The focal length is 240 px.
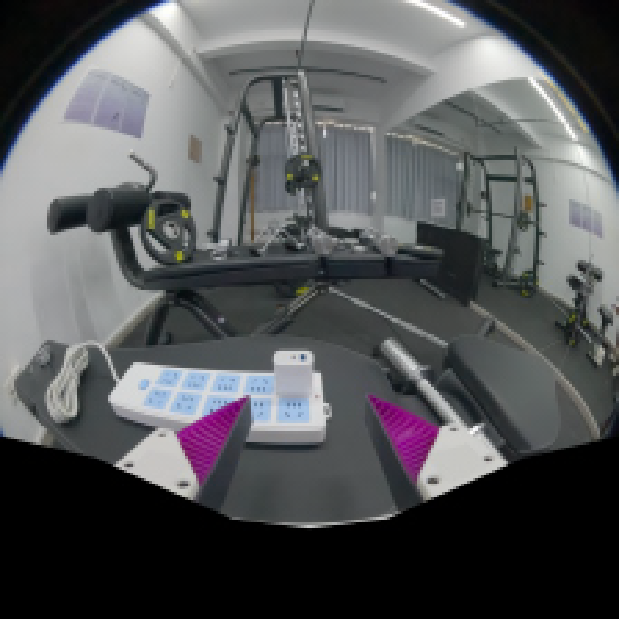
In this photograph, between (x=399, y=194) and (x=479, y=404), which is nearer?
(x=479, y=404)

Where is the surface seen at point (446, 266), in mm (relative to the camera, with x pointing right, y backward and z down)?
(1513, -2347, -463)

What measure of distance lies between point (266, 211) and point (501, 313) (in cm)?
405.3

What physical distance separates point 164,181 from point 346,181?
334.4 cm

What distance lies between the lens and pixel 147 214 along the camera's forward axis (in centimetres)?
63.8

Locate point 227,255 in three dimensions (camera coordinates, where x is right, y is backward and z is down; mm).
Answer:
(-288, -807, -187)

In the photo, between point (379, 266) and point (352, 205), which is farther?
point (352, 205)

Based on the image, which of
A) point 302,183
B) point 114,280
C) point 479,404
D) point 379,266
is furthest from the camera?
point 302,183

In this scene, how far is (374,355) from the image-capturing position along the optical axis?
1315 mm

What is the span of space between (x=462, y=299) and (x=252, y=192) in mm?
3798

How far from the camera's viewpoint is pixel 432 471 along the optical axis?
0.07 meters

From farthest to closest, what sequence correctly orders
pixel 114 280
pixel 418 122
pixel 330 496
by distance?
pixel 418 122 > pixel 114 280 > pixel 330 496

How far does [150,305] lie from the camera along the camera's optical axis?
169.6 cm

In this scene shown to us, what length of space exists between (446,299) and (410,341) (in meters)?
1.09

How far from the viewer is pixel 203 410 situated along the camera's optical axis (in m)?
0.24

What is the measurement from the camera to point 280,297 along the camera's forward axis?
7.049ft

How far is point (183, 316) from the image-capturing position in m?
1.70

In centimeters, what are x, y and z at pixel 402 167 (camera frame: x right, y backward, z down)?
(185.2, -398.4, -283.3)

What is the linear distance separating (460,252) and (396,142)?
3215 mm

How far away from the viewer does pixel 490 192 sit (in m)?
3.50

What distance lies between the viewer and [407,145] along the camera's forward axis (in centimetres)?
377.3

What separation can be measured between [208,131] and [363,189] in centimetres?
299.5
